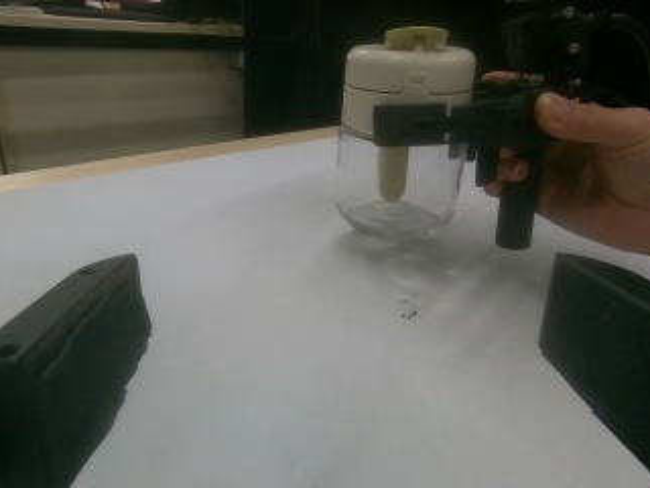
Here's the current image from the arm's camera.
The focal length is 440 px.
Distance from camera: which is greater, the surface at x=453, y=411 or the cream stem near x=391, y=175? cream stem near x=391, y=175
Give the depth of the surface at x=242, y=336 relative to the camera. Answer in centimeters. 23.1
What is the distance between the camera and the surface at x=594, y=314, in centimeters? 8.0
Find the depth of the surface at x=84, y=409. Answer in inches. 2.7
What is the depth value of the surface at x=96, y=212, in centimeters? 32.9
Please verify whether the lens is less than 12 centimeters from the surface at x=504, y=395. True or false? False
